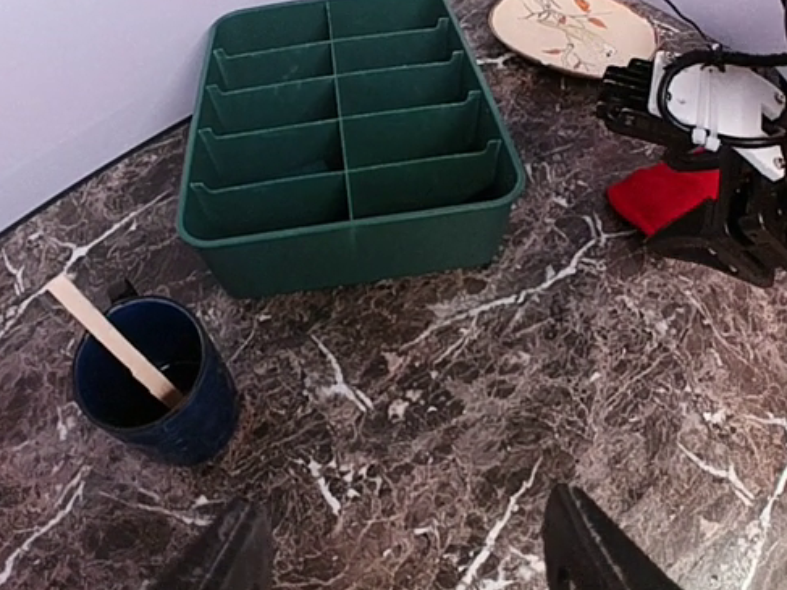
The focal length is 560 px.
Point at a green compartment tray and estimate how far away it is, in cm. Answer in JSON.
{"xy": [367, 80], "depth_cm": 47.1}
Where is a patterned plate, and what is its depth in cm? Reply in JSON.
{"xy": [576, 31], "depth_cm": 60.9}
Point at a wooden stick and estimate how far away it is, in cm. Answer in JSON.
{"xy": [70, 296], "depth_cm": 29.3}
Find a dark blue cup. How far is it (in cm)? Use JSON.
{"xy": [191, 434], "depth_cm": 29.1}
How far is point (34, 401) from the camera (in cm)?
35.7
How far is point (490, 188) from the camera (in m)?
0.411
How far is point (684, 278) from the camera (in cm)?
40.1
